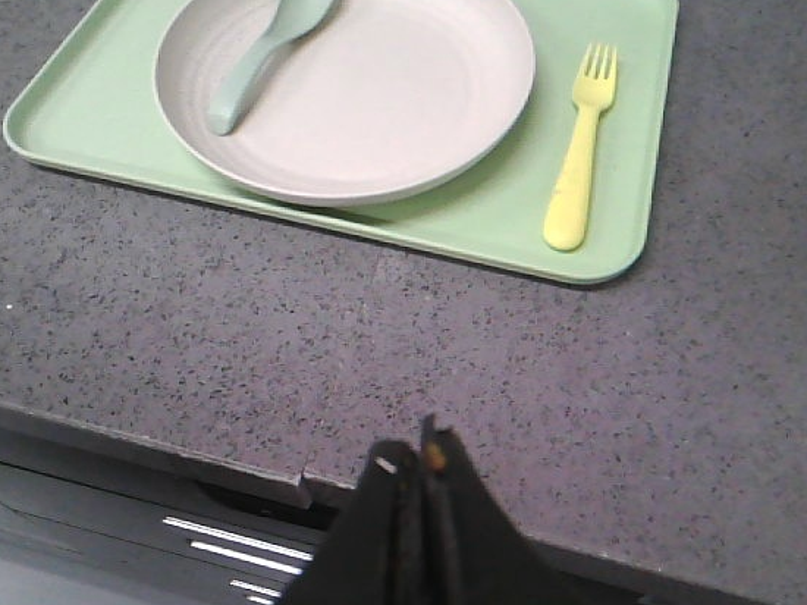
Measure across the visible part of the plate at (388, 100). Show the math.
Actual size ≈ 21.8 cm
Edges: (154, 83), (531, 83)
Apparent size = 531 − 154 = 377 px
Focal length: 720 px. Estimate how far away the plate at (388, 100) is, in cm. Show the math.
Depth = focal length × actual size ÷ apparent size = 720 × 21.8 ÷ 377 = 41.6 cm
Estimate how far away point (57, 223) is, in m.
0.404
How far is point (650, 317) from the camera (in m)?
0.365
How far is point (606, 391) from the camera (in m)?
0.344
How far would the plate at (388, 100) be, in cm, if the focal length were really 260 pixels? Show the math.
Depth = focal length × actual size ÷ apparent size = 260 × 21.8 ÷ 377 = 15.0 cm
